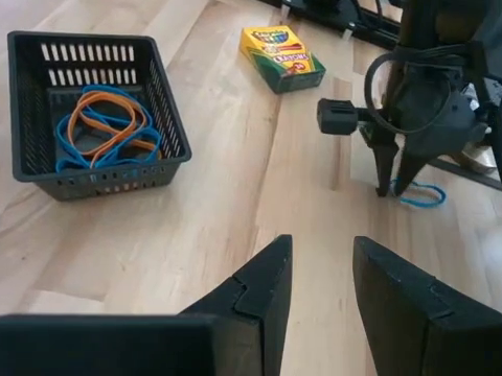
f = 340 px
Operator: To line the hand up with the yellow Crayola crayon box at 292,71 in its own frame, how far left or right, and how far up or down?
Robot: left 1.8 cm, up 4.5 cm
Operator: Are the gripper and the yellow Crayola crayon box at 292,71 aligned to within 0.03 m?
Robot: no
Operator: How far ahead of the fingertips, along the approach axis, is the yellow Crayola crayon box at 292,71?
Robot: about 33.9 cm
